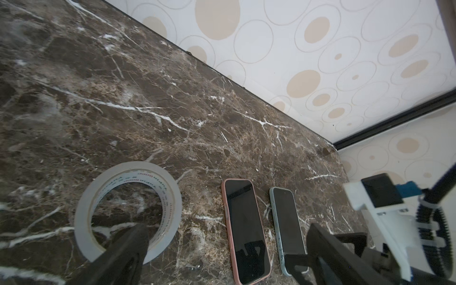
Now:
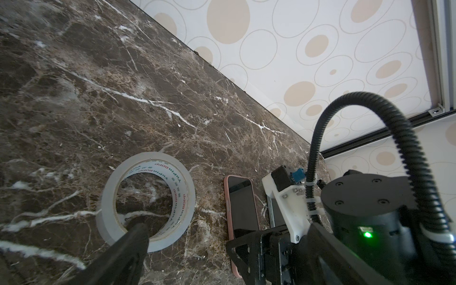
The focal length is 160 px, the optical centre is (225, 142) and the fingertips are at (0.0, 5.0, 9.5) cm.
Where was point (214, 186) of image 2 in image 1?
[210, 190]
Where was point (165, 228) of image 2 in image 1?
[153, 238]
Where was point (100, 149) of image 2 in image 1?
[83, 162]
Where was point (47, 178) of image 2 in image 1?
[27, 196]
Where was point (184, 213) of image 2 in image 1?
[169, 223]
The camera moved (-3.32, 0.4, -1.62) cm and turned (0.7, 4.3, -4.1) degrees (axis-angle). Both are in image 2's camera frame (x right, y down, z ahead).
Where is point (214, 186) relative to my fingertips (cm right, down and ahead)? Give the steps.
Match in image 1: (210, 190)
Lens distortion: small
With the camera's turn undone = (210, 190) rotated by (-0.7, -4.3, 4.1) degrees = (194, 191)
Disparity in x = 194 - 214 = -20 px
Pixels from centre = 194 - 225 = -31 px
Depth = (focal length * move right - pixels from centre * move ahead) / disparity = (160 * (-3.32) - (-31) * (-1.62)) / (-20) = (-531.2 - 50.22) / (-20) = -581.42 / (-20) = 29.1 cm
Right of the camera ≈ -2.0 cm
Down from the camera ≈ 7.6 cm
Offset = (right, down, depth) - fingertips = (-2.0, 7.6, 29.1) - (0.0, 5.0, 9.5) = (-2.0, 2.6, 19.6) cm
Is that point where the fingertips would close? no
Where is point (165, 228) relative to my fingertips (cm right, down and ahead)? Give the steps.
Match in image 1: (153, 238)
Lens distortion: small
With the camera's turn undone = (153, 238) rotated by (-0.7, -4.3, 4.1) degrees = (130, 238)
Disparity in x = 130 - 165 = -35 px
Pixels from centre = 130 - 225 = -95 px
Depth = (focal length * move right - pixels from centre * move ahead) / disparity = (160 * (-3.32) - (-95) * (-1.62)) / (-35) = (-531.2 - 153.9) / (-35) = -685.1 / (-35) = 19.6 cm
Right of the camera ≈ -7.5 cm
Down from the camera ≈ 9.9 cm
Offset = (right, down, depth) - fingertips = (-7.5, 9.9, 19.6) - (0.0, 5.0, 9.5) = (-7.5, 4.9, 10.1) cm
Is that point where the fingertips would close? no
